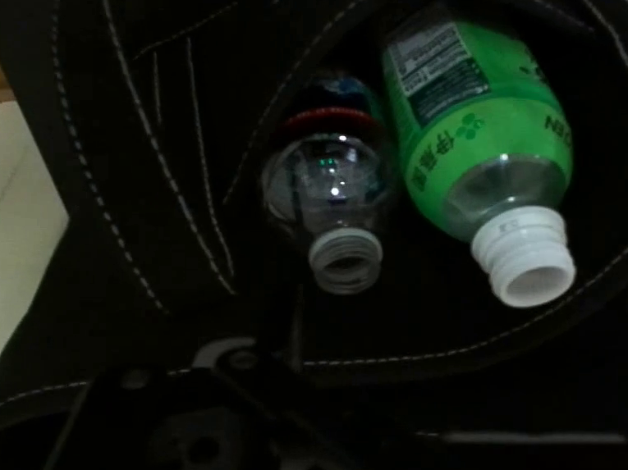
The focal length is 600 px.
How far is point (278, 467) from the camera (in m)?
0.101
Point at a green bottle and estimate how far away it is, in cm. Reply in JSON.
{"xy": [486, 116], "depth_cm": 21.0}
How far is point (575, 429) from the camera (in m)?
0.252
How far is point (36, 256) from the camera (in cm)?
60.4
